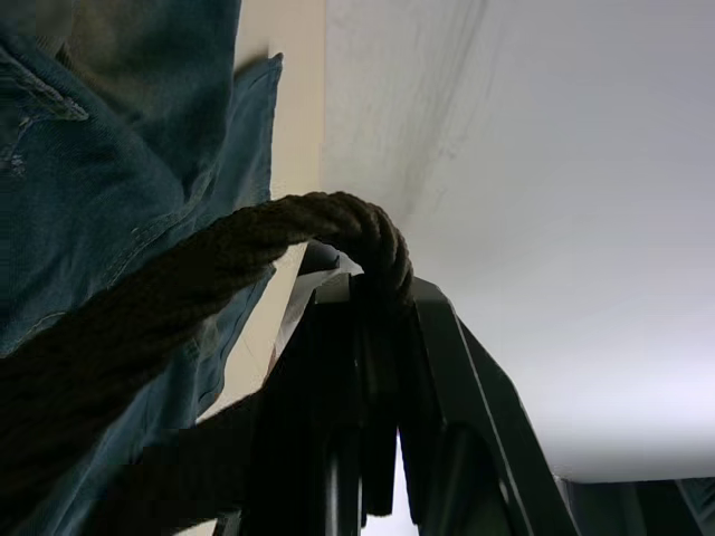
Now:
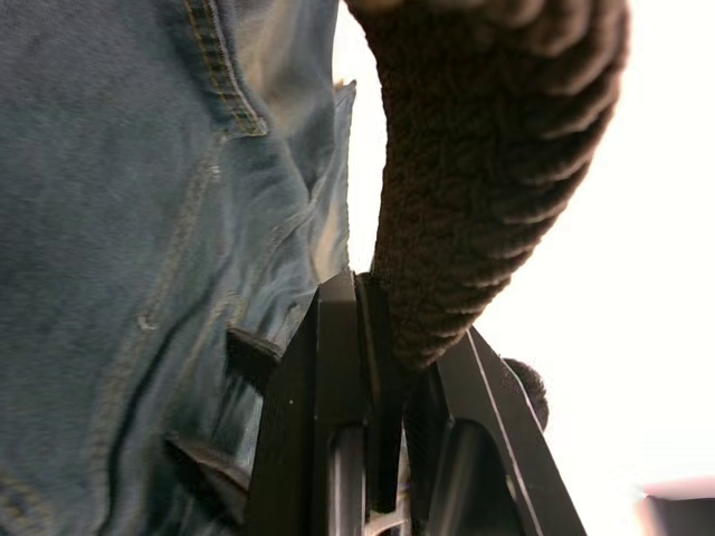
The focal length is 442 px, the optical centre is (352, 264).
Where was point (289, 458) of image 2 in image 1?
on the gripper
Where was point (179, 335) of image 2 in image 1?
out of view
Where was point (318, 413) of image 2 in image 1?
on the gripper
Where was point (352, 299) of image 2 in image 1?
on the gripper
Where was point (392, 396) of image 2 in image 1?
on the gripper
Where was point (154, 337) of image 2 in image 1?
out of view
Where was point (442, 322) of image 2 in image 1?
on the gripper
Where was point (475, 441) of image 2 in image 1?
on the gripper
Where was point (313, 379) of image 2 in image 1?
on the gripper
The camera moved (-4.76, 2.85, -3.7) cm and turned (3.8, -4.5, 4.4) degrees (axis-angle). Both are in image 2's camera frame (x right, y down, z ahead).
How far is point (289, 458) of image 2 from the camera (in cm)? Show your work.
Same point in image 1: it moves with the camera, so can't triangulate
Estimated depth: about 5.8 cm
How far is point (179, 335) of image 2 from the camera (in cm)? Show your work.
Same point in image 1: out of view, so can't triangulate
Estimated depth: about 18.9 cm
